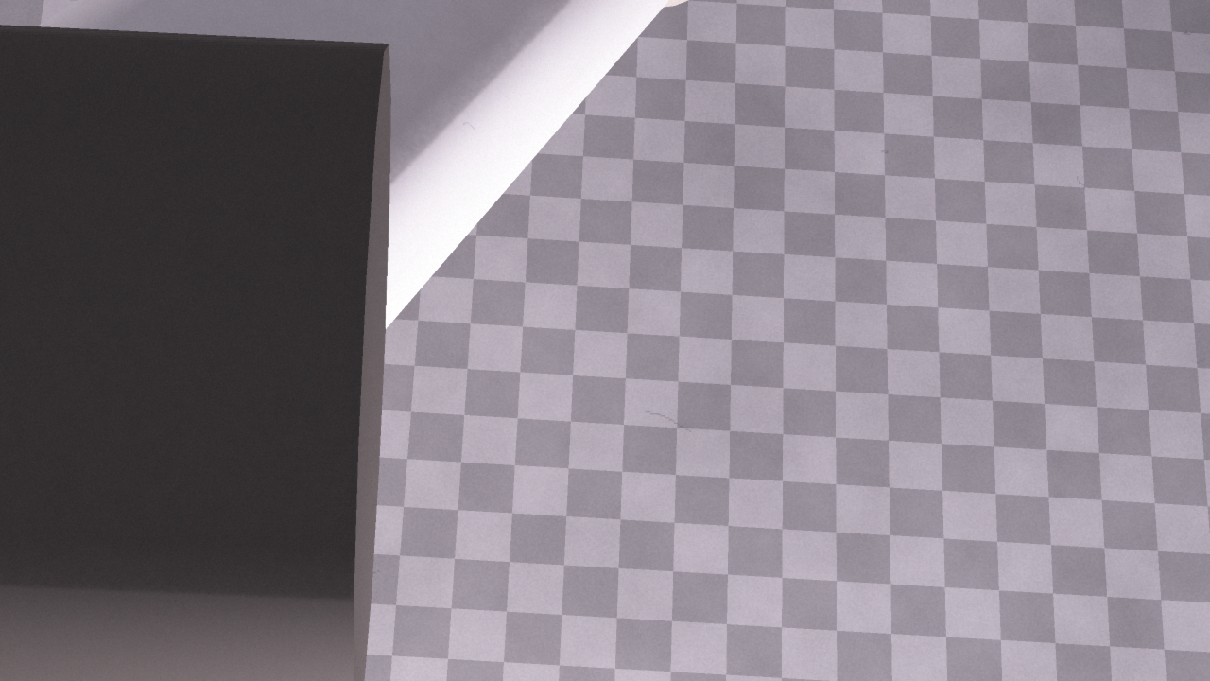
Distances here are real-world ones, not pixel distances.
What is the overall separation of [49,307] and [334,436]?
0.02 metres

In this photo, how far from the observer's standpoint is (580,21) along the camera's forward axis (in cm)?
36.3

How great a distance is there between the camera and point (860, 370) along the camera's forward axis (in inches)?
36.59

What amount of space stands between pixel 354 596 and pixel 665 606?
0.65m

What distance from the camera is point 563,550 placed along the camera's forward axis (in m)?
0.89

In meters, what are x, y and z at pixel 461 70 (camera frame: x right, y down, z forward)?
(-0.015, -0.029, 0.320)

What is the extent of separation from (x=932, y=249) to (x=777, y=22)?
0.10 m

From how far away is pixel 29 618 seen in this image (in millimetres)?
242

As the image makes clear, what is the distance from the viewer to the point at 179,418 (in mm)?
234

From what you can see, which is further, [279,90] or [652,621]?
[652,621]

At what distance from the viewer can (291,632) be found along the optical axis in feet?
0.80

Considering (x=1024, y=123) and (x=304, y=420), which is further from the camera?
(x=1024, y=123)

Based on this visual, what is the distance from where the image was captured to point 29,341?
0.769ft

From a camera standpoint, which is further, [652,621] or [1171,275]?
[1171,275]

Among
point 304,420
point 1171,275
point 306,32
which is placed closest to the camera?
point 304,420

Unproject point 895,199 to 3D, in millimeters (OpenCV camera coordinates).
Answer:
(93, -45, 962)

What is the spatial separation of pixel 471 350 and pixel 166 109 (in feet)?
2.23

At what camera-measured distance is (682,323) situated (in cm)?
93.4

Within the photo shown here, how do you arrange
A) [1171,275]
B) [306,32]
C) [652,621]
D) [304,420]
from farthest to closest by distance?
1. [1171,275]
2. [652,621]
3. [306,32]
4. [304,420]

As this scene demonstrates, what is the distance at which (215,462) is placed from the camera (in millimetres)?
235

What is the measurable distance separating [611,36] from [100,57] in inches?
5.40

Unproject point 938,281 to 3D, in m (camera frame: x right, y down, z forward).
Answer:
(0.105, -0.019, 0.948)

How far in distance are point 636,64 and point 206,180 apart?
749 millimetres
